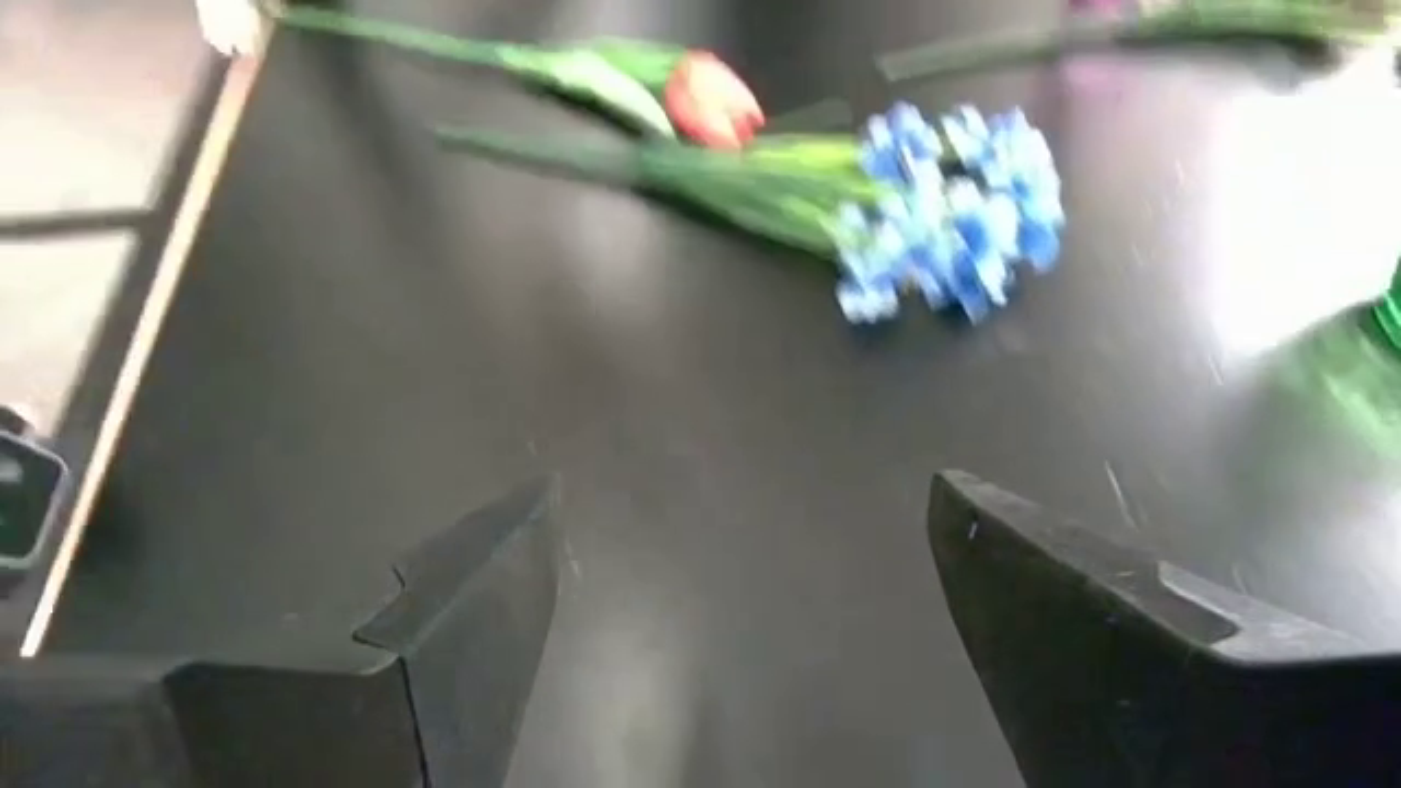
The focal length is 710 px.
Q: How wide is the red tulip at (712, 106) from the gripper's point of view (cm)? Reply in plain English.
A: The red tulip at (712, 106): about 5.2 cm.
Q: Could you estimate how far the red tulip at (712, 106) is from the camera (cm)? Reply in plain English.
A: That's 35.0 cm.
